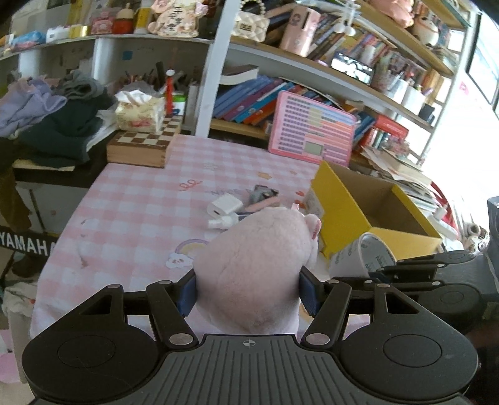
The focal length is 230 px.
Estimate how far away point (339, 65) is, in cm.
63.5
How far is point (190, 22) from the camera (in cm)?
47.4
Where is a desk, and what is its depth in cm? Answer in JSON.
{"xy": [134, 199], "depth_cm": 40.3}
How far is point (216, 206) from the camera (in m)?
0.41
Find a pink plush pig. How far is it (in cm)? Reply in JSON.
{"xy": [256, 268], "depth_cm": 12.3}
